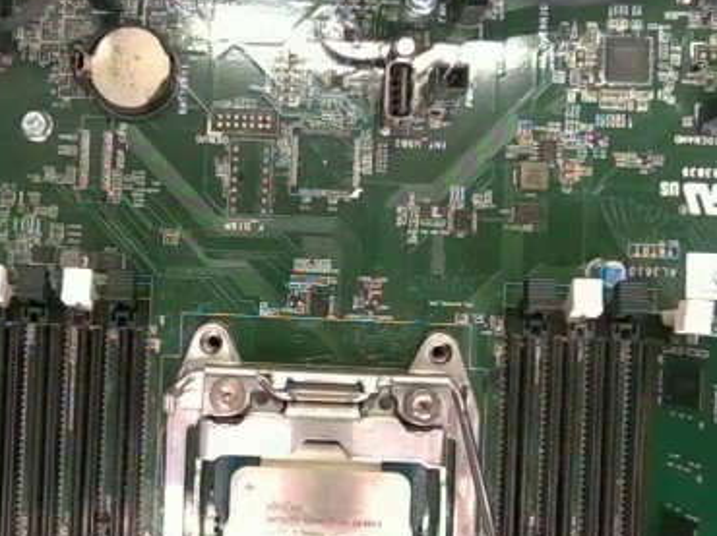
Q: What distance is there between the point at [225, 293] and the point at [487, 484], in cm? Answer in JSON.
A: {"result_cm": 7.9}
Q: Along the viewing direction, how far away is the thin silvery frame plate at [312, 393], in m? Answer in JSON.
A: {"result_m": 0.182}
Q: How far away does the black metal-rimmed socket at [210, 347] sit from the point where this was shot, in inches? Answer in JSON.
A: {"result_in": 7.3}
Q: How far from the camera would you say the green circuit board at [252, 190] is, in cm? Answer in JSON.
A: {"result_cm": 18.9}
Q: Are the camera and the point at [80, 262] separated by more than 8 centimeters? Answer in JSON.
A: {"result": true}
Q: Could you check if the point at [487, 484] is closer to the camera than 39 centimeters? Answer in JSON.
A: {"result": true}
